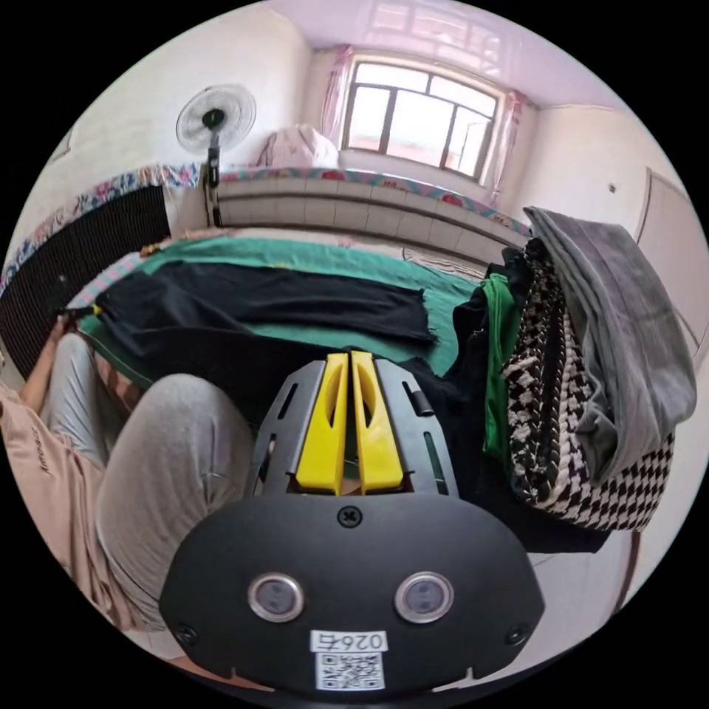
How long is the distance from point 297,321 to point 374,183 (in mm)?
3096

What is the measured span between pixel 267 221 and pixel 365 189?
1.836 meters

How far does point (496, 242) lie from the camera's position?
3085 mm

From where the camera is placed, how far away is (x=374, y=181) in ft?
8.446

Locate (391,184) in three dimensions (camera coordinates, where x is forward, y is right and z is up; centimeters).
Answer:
(259.4, 58.4, 286.5)

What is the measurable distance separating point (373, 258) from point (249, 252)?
122.0 cm

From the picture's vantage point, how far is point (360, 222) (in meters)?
3.137

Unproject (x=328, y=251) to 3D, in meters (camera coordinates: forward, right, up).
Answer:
(1.827, -0.255, 1.068)

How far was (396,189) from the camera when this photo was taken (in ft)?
8.706

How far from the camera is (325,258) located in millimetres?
1745

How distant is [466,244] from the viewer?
10.605 feet

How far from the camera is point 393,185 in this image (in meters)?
2.597

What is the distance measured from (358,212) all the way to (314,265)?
2.215 m

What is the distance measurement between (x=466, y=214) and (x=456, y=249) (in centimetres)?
69.9

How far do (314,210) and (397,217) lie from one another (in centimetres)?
142.6

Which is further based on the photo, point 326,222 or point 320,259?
point 326,222

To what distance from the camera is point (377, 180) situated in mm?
2562

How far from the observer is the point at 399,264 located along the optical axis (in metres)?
1.828

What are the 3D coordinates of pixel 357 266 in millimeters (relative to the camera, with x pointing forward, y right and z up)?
(1716, 20, 848)
